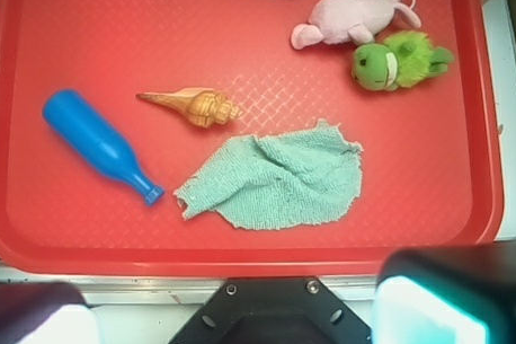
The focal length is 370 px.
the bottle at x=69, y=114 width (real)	3 cm
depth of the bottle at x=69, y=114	28 cm
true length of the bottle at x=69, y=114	11 cm
